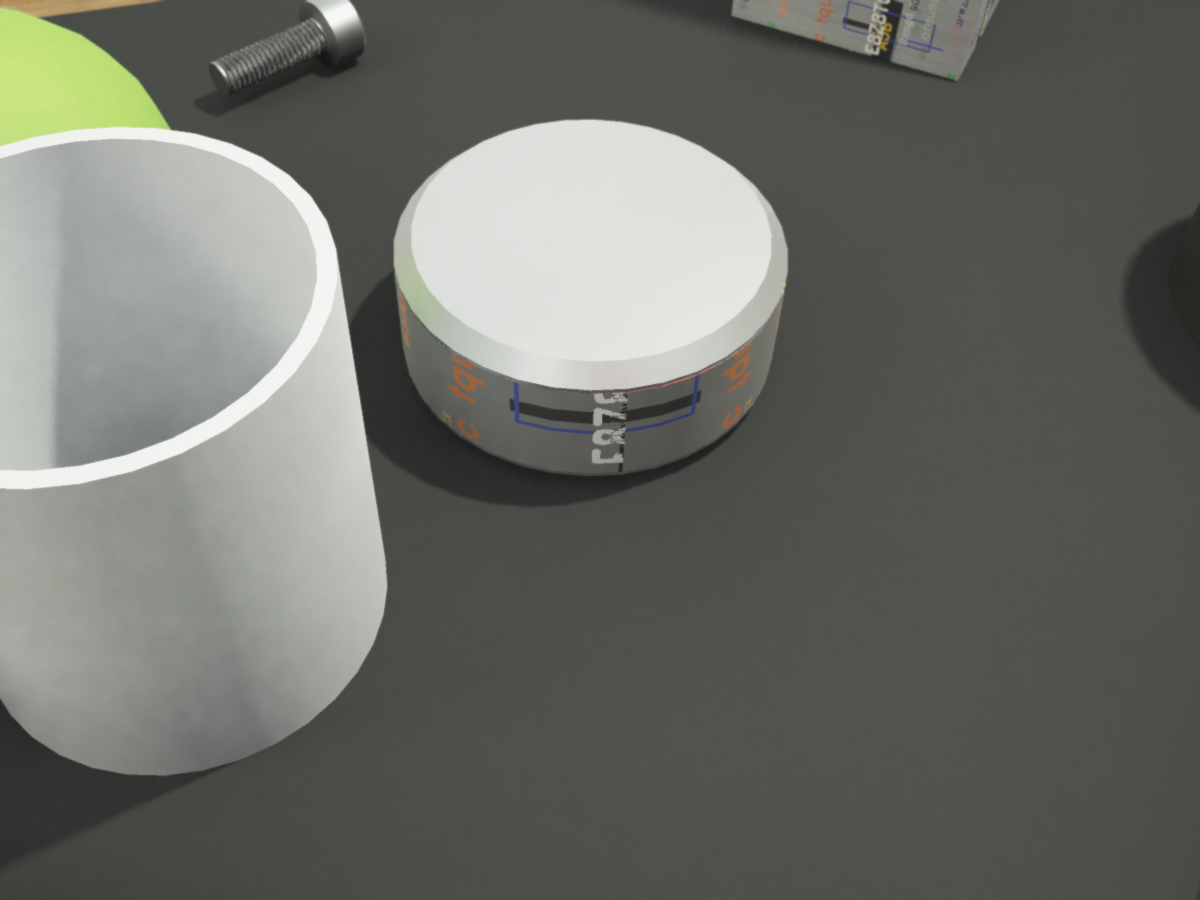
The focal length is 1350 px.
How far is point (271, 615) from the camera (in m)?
0.222
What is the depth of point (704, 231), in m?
0.289
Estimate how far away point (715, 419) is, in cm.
28.6
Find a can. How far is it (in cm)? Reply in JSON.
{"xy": [589, 296], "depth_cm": 27.6}
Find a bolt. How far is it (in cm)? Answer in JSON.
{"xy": [304, 42], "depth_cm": 37.0}
